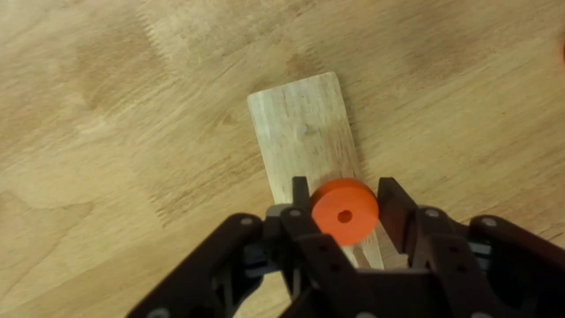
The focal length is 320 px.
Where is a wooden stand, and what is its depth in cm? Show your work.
Position in the image: (305, 108)
Opposite edges: (260, 150), (349, 126)
Apparent span = √((349 - 260)² + (150 - 126)²) = 92 px
Physical span ≈ 5.0 cm
Depth = focal length · physical span / apparent span = 320 · 5.0 / 92 = 17.4 cm
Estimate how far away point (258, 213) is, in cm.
20.7
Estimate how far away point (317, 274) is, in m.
0.09
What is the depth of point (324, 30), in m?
0.19
